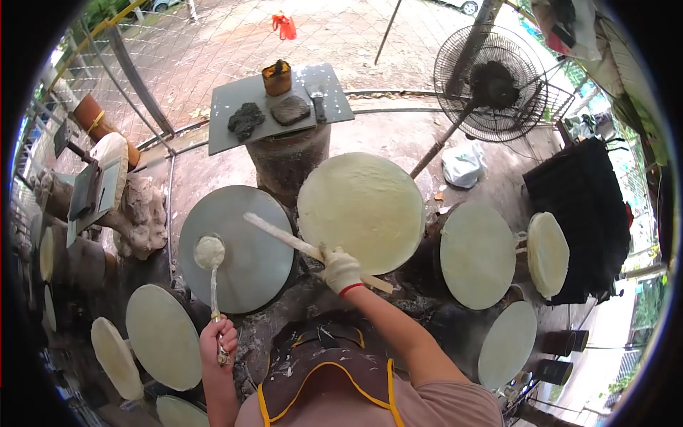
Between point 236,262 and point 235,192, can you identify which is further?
point 235,192

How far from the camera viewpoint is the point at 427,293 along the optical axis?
81.3 cm

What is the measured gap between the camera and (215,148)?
564mm

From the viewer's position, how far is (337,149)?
5.566 feet

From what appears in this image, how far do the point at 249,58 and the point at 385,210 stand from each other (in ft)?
9.872

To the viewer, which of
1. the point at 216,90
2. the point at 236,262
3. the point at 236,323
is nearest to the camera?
the point at 236,262

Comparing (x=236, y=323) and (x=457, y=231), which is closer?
(x=457, y=231)

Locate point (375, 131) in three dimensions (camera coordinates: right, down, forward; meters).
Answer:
(0.277, -0.733, 1.767)

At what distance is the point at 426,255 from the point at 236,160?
4.968ft

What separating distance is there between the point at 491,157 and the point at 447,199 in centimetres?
91.5

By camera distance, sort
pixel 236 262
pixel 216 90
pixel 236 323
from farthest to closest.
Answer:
pixel 236 323 > pixel 216 90 > pixel 236 262

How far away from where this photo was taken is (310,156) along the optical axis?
0.788 meters

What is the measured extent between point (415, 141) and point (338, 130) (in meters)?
0.684

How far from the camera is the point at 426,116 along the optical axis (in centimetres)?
193.9

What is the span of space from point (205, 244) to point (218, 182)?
1222mm

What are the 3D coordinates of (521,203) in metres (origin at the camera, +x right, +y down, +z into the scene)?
(1.978, -0.147, 1.824)

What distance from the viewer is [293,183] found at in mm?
916

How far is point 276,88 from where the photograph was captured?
0.605 metres

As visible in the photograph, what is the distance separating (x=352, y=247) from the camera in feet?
2.043

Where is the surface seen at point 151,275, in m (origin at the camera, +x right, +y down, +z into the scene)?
(-1.367, 0.415, 1.063)

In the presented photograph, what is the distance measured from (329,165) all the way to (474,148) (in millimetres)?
1508

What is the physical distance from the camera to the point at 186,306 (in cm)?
51.4

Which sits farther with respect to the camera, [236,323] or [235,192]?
[236,323]
